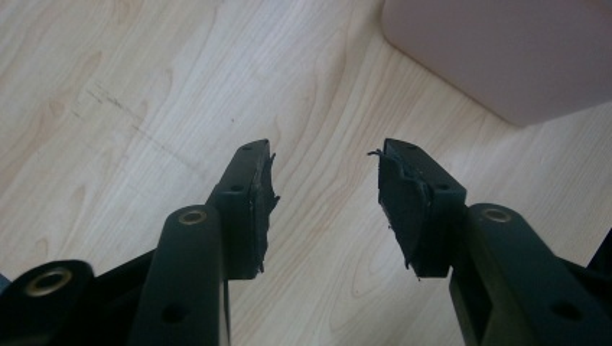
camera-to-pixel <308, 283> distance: 24 centimeters
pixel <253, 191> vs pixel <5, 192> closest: Pixel <253, 191>
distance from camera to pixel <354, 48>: 25 centimeters
